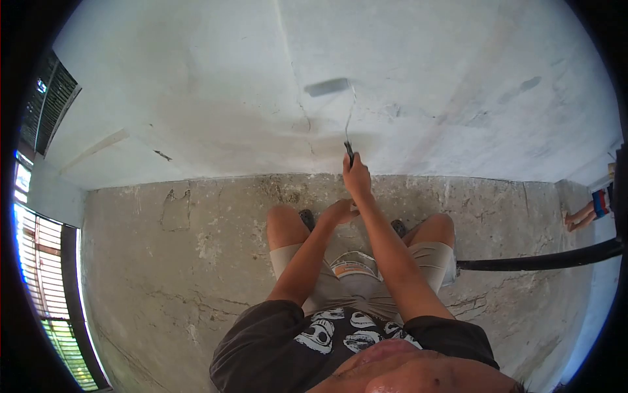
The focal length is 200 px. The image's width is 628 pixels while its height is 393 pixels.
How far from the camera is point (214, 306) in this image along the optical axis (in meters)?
0.94

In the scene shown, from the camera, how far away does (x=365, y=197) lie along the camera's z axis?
534mm

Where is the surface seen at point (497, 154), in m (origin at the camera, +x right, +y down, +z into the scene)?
(1.002, -0.230, 0.814)

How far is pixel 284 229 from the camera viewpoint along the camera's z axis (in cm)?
53.0

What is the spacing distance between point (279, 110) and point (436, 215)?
62.6 cm

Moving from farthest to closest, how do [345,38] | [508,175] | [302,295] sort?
[508,175] > [302,295] > [345,38]

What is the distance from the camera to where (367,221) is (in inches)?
20.15

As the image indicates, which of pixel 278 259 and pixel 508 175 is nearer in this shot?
pixel 278 259

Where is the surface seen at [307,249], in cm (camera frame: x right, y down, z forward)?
(-3.6, 13.2, 47.2)

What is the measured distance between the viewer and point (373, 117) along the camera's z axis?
2.134 ft

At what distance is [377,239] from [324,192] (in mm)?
676

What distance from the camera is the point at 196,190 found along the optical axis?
1162mm

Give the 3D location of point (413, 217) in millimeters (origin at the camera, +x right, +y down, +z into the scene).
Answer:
(527, 134, 1083)

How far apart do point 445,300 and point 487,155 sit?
90.1cm

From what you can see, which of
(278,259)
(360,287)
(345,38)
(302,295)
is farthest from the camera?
(360,287)

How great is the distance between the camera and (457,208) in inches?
42.40

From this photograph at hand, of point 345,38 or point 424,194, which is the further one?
point 424,194

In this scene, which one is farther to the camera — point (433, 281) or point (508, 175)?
point (508, 175)

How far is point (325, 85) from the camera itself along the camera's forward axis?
506 millimetres

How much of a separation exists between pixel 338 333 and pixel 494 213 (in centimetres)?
142.2

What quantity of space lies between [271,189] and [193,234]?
0.60 m

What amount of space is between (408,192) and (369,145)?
1.527 feet

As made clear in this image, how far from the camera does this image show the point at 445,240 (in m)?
0.52
